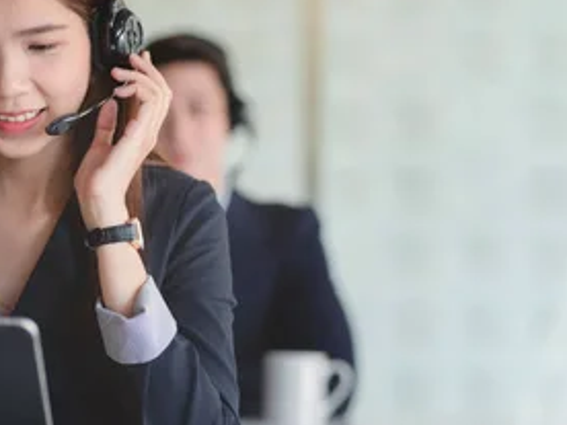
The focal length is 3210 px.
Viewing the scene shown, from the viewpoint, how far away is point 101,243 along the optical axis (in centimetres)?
351

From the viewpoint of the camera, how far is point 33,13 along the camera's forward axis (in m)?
3.72

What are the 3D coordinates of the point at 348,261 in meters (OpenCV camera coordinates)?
(0.17, 0.13, 8.49)

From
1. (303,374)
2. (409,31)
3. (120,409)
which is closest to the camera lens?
(120,409)

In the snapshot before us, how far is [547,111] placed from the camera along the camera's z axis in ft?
27.9

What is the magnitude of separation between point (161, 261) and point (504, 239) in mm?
4832

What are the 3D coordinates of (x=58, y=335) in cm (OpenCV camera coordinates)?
(-26, 14, 365)

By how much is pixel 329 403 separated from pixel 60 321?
3533mm

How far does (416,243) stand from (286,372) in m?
1.84

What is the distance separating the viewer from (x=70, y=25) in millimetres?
3769

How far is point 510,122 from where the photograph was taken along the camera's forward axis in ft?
27.8

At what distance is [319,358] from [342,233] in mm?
1761

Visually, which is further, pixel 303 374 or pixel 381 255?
pixel 381 255

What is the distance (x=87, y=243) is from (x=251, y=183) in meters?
4.86

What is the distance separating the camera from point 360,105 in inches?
333

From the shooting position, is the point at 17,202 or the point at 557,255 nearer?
the point at 17,202

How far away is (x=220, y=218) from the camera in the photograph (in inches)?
149

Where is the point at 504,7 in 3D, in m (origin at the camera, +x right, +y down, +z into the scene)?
(0.58, -0.54, 8.48)

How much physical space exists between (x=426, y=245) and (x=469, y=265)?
0.41 ft

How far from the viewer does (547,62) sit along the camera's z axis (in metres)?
8.50

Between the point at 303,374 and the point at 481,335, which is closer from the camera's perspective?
the point at 303,374

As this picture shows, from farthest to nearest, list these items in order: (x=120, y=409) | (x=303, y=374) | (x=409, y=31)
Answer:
1. (x=409, y=31)
2. (x=303, y=374)
3. (x=120, y=409)

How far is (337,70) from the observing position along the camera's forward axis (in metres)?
8.43
